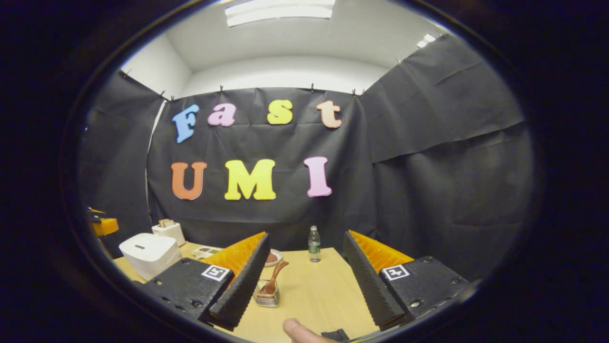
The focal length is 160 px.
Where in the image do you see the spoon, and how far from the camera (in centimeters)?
[271, 283], 34.7 centimeters

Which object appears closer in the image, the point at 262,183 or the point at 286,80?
the point at 262,183

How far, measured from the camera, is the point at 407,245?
0.668 meters

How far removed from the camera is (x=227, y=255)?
0.094 m

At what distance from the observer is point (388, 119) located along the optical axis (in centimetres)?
91.7

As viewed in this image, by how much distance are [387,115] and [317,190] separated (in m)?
0.812

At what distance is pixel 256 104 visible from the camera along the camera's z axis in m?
1.067

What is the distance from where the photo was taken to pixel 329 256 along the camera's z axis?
0.727m

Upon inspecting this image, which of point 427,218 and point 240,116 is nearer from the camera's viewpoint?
point 427,218

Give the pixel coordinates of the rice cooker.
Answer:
(148,253)

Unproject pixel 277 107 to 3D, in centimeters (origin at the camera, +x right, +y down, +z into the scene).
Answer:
(-22.9, -61.2, 111.1)

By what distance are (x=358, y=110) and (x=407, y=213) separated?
1047 millimetres

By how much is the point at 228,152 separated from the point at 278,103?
59.9cm

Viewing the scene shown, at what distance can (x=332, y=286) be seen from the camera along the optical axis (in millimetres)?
431

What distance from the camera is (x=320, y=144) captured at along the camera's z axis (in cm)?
110.1

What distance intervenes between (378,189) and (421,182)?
1.241ft

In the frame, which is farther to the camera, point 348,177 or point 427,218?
point 348,177

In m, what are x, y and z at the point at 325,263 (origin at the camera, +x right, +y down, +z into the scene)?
(0.099, 0.506, 0.646)

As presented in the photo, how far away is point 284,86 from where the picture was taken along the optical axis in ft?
3.889
